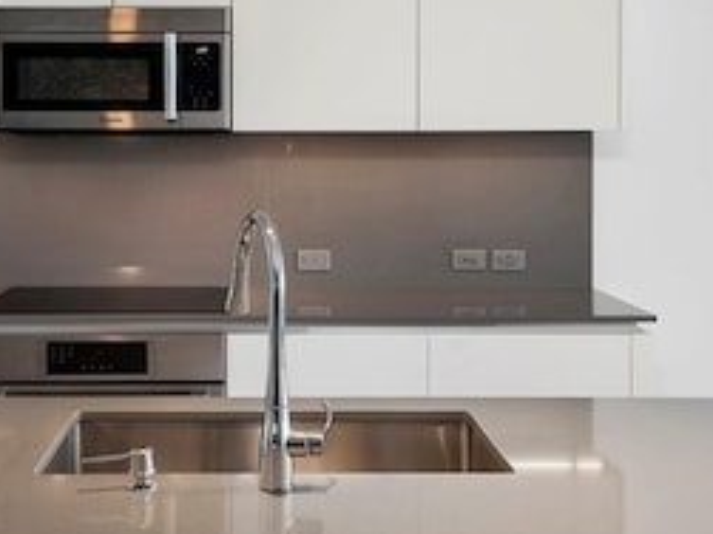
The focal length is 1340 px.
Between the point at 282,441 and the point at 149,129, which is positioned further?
the point at 149,129

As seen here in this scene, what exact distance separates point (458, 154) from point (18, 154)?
139 cm

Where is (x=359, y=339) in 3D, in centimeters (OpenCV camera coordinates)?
(1, 19, 361)

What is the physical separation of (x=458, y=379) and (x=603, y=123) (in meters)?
0.90

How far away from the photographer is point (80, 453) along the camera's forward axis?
2309 millimetres

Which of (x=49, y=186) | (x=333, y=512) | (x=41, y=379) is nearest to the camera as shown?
(x=333, y=512)

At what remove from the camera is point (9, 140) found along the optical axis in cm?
414

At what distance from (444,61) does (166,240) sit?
3.42ft

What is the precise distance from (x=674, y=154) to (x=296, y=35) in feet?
4.32

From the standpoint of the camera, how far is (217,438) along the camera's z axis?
2.36 metres

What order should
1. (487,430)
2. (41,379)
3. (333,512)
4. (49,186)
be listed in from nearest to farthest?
(333,512) < (487,430) < (41,379) < (49,186)

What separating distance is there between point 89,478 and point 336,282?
7.89 feet

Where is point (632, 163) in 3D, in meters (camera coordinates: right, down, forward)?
(0.87, -0.33, 4.33)

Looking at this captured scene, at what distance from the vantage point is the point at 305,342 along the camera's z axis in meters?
3.59

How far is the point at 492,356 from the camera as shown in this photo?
3655mm

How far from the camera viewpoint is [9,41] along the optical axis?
375 centimetres

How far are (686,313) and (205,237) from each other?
60.8 inches

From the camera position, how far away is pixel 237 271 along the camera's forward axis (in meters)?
2.07

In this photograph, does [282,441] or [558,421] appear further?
[558,421]

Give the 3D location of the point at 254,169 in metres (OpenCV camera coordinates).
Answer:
(-0.32, -0.31, 4.19)

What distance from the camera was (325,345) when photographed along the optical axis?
3602mm

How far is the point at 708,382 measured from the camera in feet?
14.4
